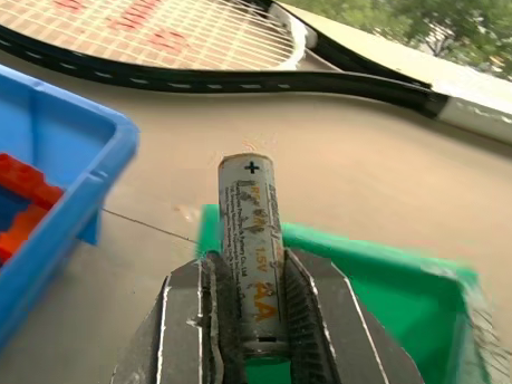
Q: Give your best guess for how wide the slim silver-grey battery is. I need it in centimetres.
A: 1.3 centimeters
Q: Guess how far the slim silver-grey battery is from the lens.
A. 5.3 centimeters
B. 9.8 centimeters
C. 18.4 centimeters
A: B
